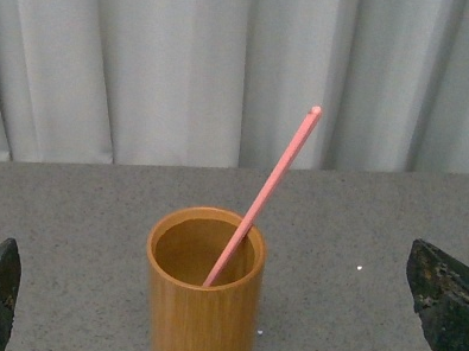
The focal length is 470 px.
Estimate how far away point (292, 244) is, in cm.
50.1
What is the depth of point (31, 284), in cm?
45.4
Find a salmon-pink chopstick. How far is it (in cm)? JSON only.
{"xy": [314, 115], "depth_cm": 30.8}
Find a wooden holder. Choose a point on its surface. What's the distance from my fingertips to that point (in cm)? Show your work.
Where the fingertips would meet: pixel (202, 251), depth: about 10.0 cm
Wooden holder: pixel (203, 326), depth: about 30.0 cm
Forward = object depth - fingertip depth = 30.0 - 10.0 = 20.0 cm
Right of the fingertips: about 1.6 cm
Down from the fingertips: about 9.3 cm
Distance = sqrt(forward^2 + right^2 + down^2) = sqrt(20.0^2 + 1.6^2 + 9.3^2) = 22.1 cm
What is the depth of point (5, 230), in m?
0.518
